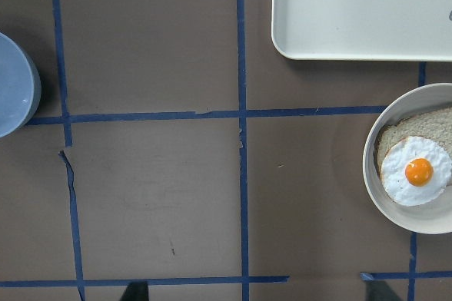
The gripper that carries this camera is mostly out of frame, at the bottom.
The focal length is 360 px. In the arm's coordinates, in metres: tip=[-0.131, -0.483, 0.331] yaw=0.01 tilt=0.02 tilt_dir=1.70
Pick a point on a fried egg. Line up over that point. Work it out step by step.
Fried egg: pixel (417, 165)
Spot straight below the gripper: (238, 181)
Error right in the image ≈ 0.229 m
Error up in the image ≈ 0.021 m
Image right, in the arm's axes = (cos(yaw), sin(yaw)) = (cos(0.01), sin(0.01)) = (1.000, 0.010)
Image up, in the arm's axes = (-sin(yaw), cos(yaw)) = (-0.010, 1.000)
Move = error right · image right + error up · image up = 0.229 · (1.000, 0.010) + 0.021 · (-0.010, 1.000) = (0.229, 0.023) m
Target = tip + move = (-0.131, -0.483) + (0.229, 0.023) = (0.098, -0.460) m
Length of the move = √(0.229² + 0.023²) = 0.230 m
Already lined up (within 0.02 m)? 0.230 ≥ 0.02, so no
